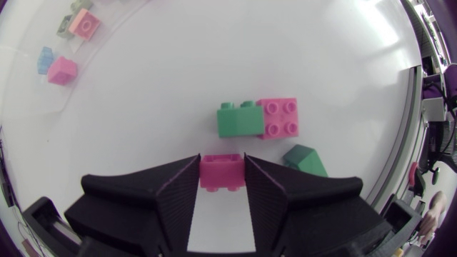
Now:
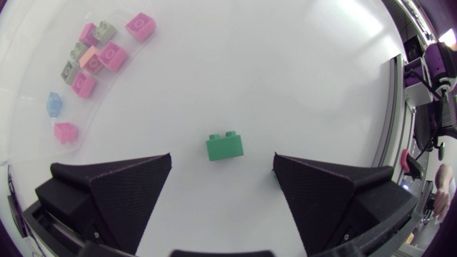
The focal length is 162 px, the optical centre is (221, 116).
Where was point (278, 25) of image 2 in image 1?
[309, 0]
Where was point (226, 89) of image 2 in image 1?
[246, 53]
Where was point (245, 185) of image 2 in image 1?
hidden
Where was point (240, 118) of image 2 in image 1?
[259, 89]
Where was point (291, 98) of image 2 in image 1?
[319, 79]
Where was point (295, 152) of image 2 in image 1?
[315, 142]
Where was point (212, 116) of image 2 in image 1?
[225, 81]
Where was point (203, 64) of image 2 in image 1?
[222, 21]
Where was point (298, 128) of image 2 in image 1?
[323, 115]
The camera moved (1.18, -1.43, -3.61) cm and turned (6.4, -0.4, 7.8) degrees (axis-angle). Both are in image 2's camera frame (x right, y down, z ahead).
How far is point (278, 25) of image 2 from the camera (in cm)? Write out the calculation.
In image 1: (309, 0)
Lens distortion: too large to triangulate
Depth: about 19.3 cm
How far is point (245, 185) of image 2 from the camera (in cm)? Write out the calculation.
In image 1: hidden, so can't triangulate
Depth: about 16.7 cm
